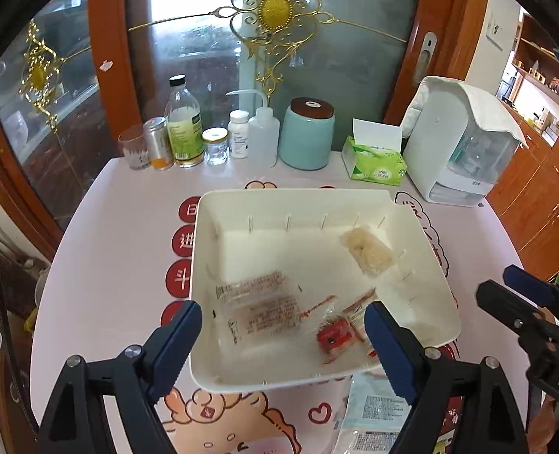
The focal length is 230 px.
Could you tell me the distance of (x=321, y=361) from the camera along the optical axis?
25.6cm

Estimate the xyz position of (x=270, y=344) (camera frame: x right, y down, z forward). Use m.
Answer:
(-0.011, 0.146, 0.265)

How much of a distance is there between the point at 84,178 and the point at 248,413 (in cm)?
154.5

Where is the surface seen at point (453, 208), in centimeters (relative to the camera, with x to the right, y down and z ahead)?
(45.0, -5.7, 48.5)

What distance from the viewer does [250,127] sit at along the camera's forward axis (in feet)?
1.378

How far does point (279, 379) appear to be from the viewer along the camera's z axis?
23.9cm

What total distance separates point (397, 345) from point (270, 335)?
0.642 ft

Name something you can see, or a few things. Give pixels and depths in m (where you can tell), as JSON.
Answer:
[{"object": "clear flat packet", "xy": [259, 311]}, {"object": "white dispenser", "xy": [464, 144], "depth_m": 0.353}, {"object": "teal jar", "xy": [307, 135], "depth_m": 0.426}, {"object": "white tray", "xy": [415, 228], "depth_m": 0.314}, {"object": "red snack", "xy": [335, 336], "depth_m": 0.264}, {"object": "pale snack packet", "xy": [366, 249], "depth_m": 0.341}]

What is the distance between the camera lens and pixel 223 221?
0.347m

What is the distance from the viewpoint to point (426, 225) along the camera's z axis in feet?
1.413

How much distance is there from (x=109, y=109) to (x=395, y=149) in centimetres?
67.0

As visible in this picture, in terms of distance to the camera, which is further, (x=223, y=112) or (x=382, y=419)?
(x=223, y=112)

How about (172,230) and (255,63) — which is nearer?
(172,230)

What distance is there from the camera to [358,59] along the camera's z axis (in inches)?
15.82

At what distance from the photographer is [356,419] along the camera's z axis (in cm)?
19.0

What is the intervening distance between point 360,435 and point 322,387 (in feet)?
0.274

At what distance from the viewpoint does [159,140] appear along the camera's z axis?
16.25 inches

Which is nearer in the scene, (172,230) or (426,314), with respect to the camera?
(426,314)
